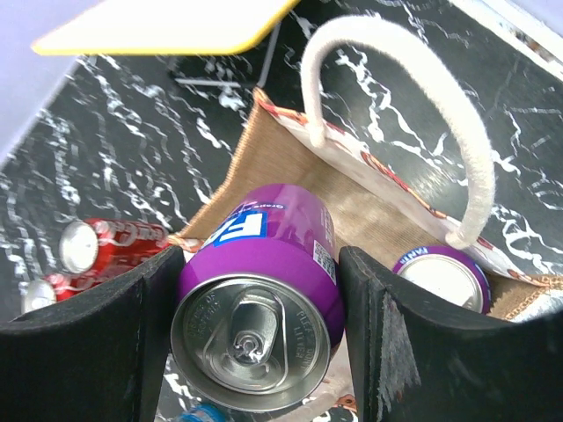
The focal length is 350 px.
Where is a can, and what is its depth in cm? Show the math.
Pixel: (259, 321)
Endpoints: (178, 284), (343, 309)
Span in pixels = √((343 − 178)² + (309 − 284)²) = 167 px
Actual span ≈ 5.8 cm
Depth = focal length × actual span ÷ span in pixels = 350 × 5.8 ÷ 167 = 12.2 cm
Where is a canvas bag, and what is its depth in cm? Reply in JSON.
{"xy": [292, 147], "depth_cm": 30.6}
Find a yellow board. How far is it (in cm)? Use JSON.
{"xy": [118, 26], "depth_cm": 36.4}
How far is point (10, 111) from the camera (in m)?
0.59
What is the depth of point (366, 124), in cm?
36.7
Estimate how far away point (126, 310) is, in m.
0.09
